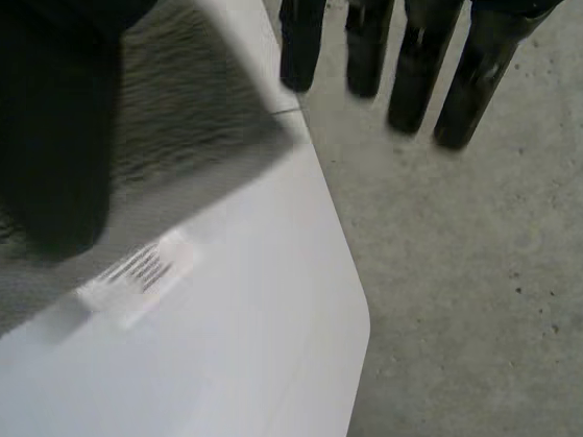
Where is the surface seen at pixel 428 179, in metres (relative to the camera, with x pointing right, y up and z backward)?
(0.181, 0.051, -0.547)

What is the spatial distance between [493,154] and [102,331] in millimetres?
487

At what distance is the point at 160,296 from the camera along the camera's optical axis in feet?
0.758

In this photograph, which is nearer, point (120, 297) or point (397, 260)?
point (120, 297)

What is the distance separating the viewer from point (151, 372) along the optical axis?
0.211m

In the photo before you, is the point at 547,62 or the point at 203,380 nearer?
the point at 203,380

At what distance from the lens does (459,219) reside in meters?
0.552

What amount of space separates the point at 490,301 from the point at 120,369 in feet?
1.737

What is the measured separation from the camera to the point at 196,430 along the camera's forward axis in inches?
9.10

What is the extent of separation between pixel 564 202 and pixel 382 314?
29.0cm

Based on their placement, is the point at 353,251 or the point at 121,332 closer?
the point at 121,332

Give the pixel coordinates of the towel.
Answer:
(188,113)

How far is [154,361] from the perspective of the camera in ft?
0.705

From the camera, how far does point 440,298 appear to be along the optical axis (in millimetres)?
599

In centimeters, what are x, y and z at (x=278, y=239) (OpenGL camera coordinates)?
(-1.2, -2.0, -39.4)

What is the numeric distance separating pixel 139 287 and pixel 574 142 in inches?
19.94

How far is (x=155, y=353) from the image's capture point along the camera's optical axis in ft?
0.712

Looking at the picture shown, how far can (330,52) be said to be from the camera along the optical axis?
0.531 meters

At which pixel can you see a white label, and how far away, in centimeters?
(138, 273), 22.0 centimeters
